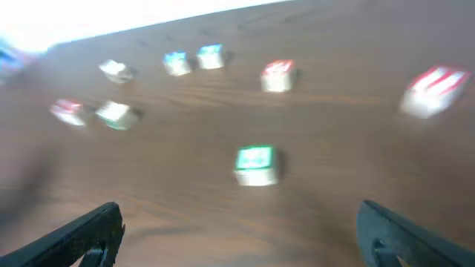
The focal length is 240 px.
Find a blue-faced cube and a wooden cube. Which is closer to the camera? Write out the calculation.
Blue-faced cube: at (175, 59), depth ≈ 43.3 cm
Wooden cube: at (116, 70), depth ≈ 48.8 cm
Comparison: 43.3 < 48.8
Answer: blue-faced cube
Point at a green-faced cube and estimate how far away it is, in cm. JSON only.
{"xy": [116, 113], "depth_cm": 37.3}
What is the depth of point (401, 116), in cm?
25.8
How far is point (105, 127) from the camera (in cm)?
41.1
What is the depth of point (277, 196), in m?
0.240
